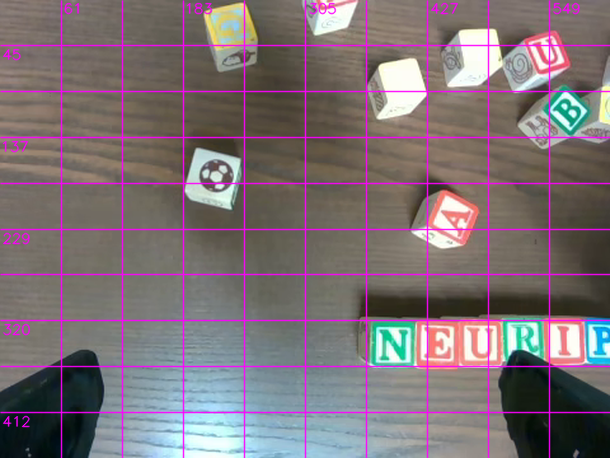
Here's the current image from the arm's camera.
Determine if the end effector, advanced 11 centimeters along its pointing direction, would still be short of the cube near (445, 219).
yes
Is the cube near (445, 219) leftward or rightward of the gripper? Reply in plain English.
Horizontally, the cube near (445, 219) is offset from the gripper to the right.
